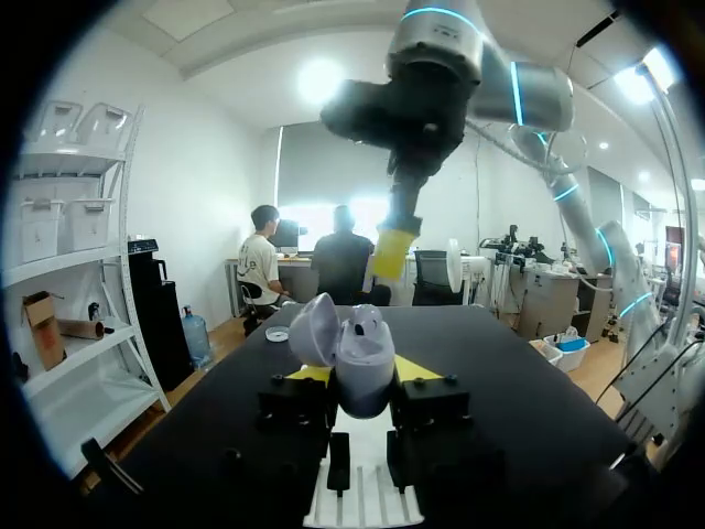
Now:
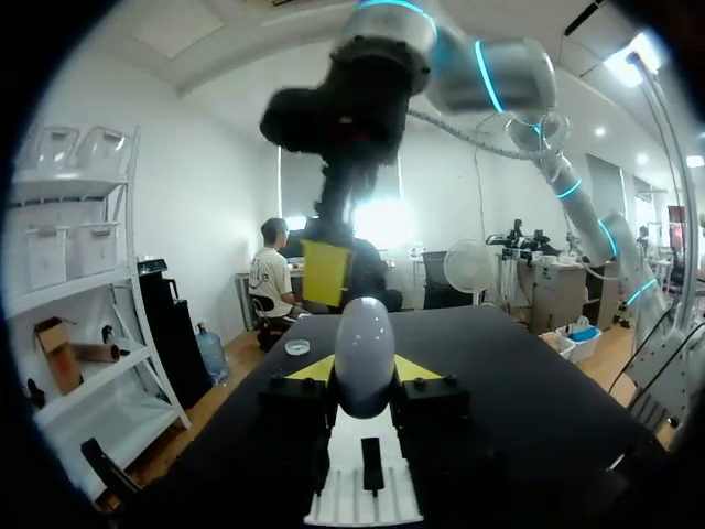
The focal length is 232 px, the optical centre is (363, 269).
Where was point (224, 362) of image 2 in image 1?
[208, 347]
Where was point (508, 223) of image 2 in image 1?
[503, 227]
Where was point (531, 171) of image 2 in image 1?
[531, 176]
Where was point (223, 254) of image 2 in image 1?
[214, 238]
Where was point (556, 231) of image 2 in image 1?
[552, 240]
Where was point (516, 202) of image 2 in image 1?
[513, 207]
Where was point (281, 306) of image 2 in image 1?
[268, 294]
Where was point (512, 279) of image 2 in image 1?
[504, 284]
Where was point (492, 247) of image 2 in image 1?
[486, 251]
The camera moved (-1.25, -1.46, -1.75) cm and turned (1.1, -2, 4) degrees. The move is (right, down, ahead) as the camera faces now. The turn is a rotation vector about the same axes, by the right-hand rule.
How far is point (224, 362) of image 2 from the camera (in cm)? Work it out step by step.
Match in image 1: (208, 347)
Lens distortion: too large to triangulate
Depth by eye ≈ 150.9 cm
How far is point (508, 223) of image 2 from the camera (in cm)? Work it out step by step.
Match in image 1: (503, 227)
Lens distortion: too large to triangulate
Depth by eye ≈ 255.3 cm
